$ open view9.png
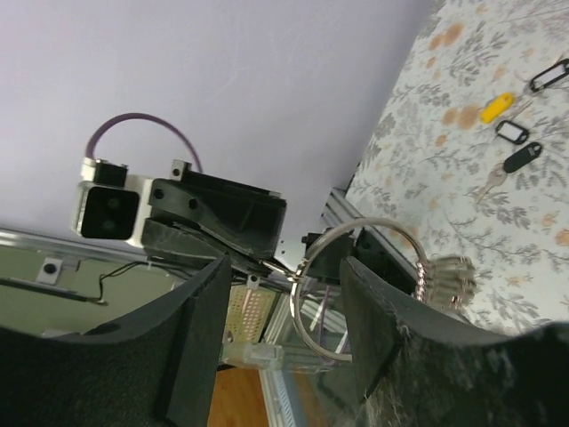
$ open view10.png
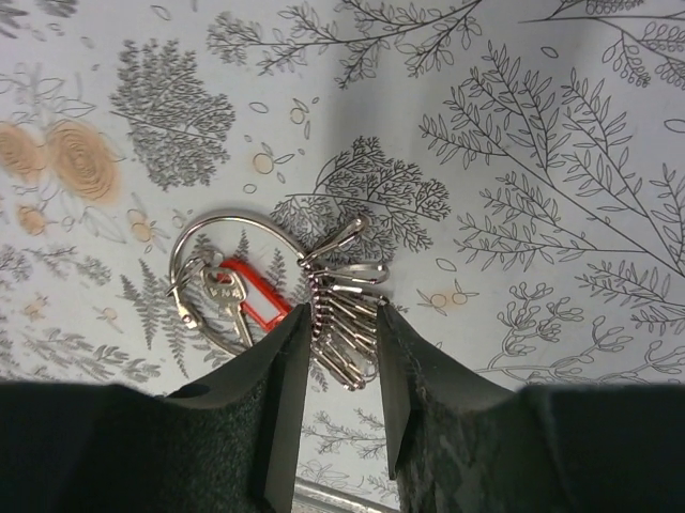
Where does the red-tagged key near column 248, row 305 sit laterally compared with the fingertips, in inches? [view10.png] 1.9 inches to the left
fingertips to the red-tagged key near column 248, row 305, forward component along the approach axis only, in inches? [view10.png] 1.4 inches
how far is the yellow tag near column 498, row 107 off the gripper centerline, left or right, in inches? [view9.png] 11.0 inches to the right
